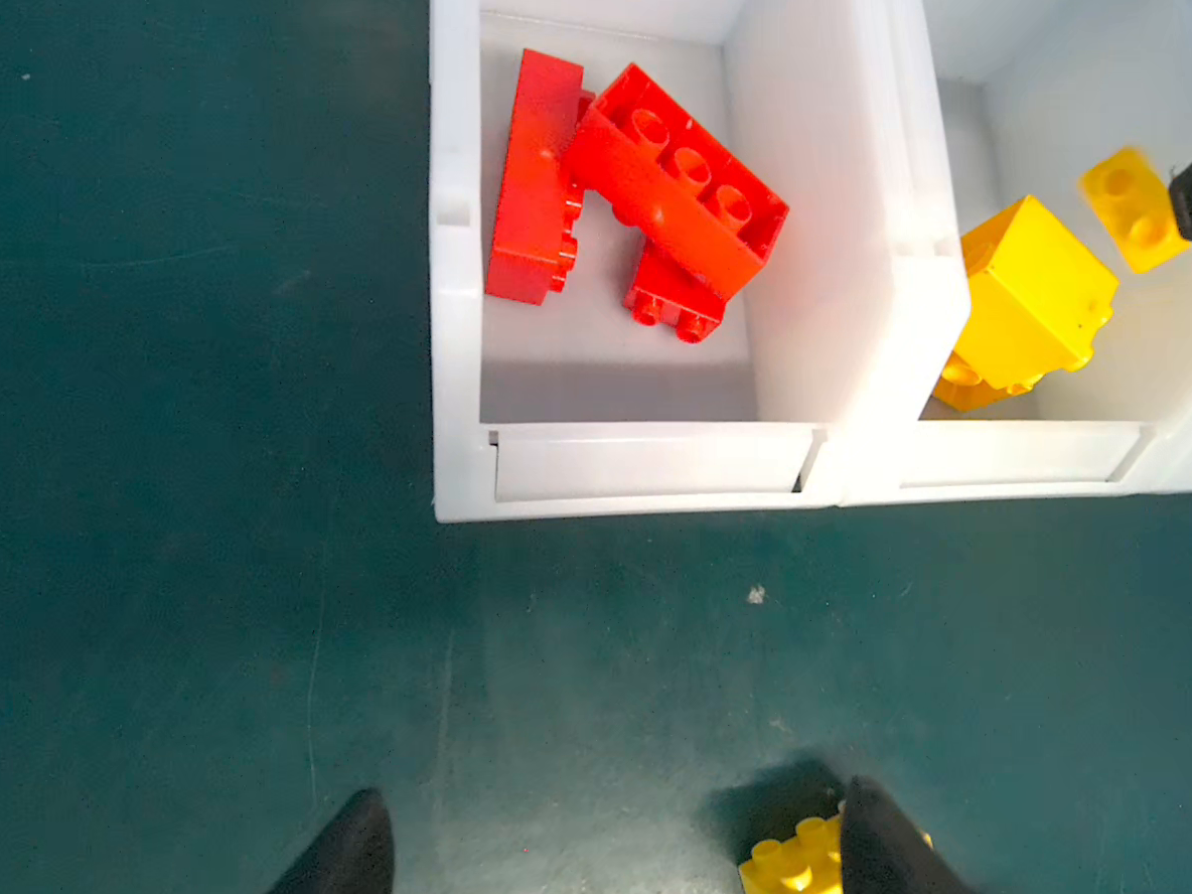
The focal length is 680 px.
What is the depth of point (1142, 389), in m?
0.222
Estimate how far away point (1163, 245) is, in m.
0.173
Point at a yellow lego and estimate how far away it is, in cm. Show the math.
Location: (1125, 192)
Edge pixels: (1105, 161), (1169, 260)
Span in the image = √((1169 - 1105)² + (260 - 161)²) = 118 px
True span ≈ 3.0 cm
Distance = focal length × true span / span in the image = 680 × 3.0 / 118 = 17.3 cm
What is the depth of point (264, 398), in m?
0.198
